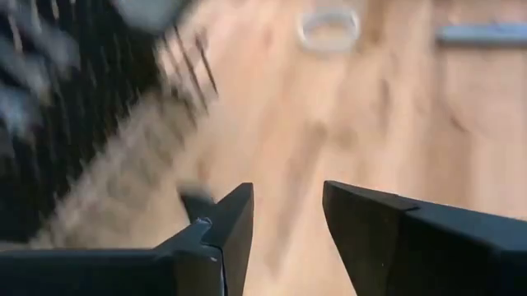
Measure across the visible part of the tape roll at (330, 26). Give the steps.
Actual size ≈ 9.9 cm
Opposite edges: (298, 29), (359, 29)
Apparent size = 359 - 298 = 61 px
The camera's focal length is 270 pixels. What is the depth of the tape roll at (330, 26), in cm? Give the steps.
Distance from the camera = focal length · actual size / apparent size = 270 · 9.9 / 61 = 43.8 cm
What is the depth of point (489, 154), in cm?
29.9
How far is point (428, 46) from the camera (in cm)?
39.4
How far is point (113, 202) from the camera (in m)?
0.358
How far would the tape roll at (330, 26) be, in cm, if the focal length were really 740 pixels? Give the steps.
Distance from the camera = focal length · actual size / apparent size = 740 · 9.9 / 61 = 120.1 cm
